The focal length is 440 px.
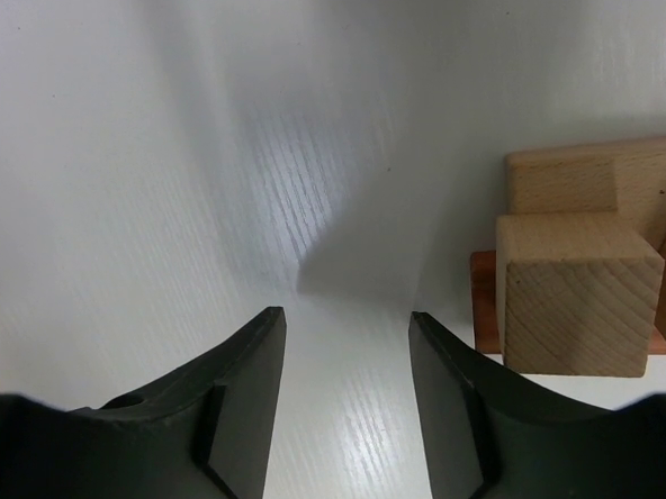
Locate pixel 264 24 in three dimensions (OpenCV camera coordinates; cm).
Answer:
(-1.9, -6.4, 12.7)

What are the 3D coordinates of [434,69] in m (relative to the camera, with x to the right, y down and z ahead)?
(0.028, -0.049, 0.120)

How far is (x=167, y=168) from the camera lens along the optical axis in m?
0.154

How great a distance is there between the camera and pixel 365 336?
0.161m

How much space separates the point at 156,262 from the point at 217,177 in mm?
46

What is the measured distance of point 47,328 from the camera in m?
0.204

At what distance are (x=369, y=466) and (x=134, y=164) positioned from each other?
153mm

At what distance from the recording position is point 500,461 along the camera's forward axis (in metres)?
0.059

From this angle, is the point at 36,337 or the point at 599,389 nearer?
the point at 599,389

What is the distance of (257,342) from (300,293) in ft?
0.166

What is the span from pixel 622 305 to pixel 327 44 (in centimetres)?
9.9

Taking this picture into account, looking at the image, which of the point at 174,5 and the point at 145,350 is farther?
the point at 145,350

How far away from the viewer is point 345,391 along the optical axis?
17.4 cm

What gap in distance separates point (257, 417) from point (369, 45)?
102 mm

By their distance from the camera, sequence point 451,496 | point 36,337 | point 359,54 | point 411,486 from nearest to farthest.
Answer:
point 451,496, point 359,54, point 411,486, point 36,337

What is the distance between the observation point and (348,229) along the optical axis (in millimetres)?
146

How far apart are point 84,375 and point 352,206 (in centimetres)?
15.9

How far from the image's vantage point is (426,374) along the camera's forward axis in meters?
0.114

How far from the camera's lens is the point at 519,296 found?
0.308ft

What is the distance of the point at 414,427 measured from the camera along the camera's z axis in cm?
17.2

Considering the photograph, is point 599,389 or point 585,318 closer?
point 585,318

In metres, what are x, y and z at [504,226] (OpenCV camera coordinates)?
(0.043, -0.006, 0.110)

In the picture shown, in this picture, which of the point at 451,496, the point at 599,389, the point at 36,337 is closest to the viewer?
the point at 451,496
